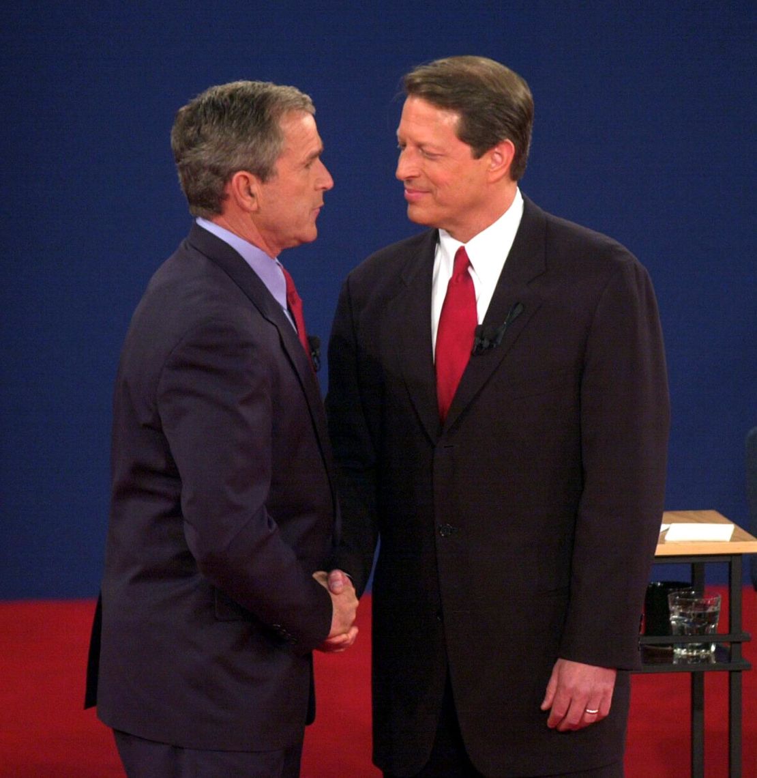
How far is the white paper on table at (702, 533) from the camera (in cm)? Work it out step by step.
Edges: (660, 532), (733, 532)
Actual span ~ 10.6 cm
Apparent span = 733 - 660 = 73 px
Focal length ~ 10390 px
Distance = focal length * actual span / apparent span = 10390 * 10.6 / 73 = 1508.7 cm
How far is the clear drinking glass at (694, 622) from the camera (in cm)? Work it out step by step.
Edges: (692, 590), (692, 661)
Actual span ~ 10.3 cm
Apparent span = 661 - 590 = 71 px
Distance = focal length * actual span / apparent span = 10390 * 10.3 / 71 = 1507.3 cm
